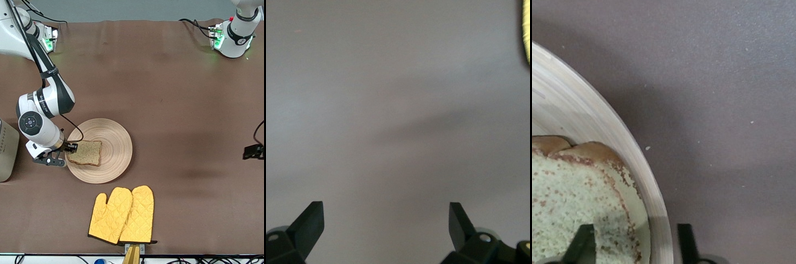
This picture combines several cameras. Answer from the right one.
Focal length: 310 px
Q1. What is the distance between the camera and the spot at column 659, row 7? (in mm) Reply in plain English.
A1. In this image, the depth of the spot at column 659, row 7 is roughly 189 mm.

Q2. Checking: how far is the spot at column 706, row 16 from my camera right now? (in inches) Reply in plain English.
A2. Seen from the camera, the spot at column 706, row 16 lies at a depth of 7.5 in.

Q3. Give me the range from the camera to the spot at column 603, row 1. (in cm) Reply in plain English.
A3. Looking through the camera, the spot at column 603, row 1 is about 18.8 cm away.

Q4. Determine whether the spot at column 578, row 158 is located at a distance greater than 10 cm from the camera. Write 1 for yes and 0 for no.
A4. 1

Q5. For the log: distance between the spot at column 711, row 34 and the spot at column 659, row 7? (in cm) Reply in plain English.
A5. The distance separating the spot at column 711, row 34 and the spot at column 659, row 7 is roughly 3.6 cm.

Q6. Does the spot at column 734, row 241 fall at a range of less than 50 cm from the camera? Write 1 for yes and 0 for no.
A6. 1

